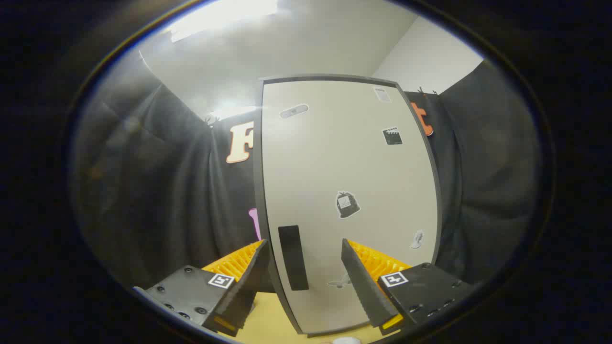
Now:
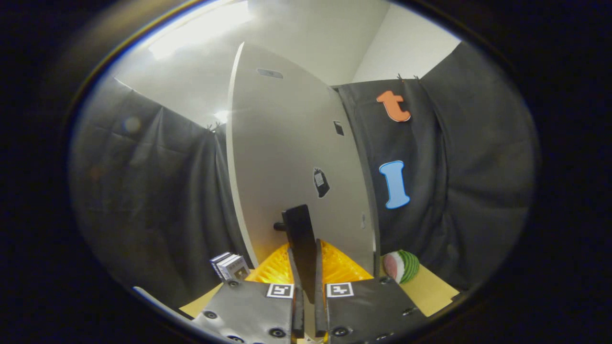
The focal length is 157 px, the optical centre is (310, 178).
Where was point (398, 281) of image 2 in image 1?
hidden
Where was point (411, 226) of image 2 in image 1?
hidden
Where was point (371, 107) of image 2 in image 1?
hidden
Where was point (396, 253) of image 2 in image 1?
hidden
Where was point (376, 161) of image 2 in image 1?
hidden
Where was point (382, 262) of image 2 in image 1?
hidden
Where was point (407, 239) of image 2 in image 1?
hidden
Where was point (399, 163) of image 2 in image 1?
hidden
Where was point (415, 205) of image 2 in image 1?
hidden
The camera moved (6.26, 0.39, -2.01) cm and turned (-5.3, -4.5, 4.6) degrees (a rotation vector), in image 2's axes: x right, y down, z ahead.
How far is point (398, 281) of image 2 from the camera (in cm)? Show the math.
In image 1: hidden, so can't triangulate
Depth by eye ≈ 44.4 cm
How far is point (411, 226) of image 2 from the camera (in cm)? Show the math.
In image 1: hidden, so can't triangulate
Depth by eye ≈ 77.9 cm
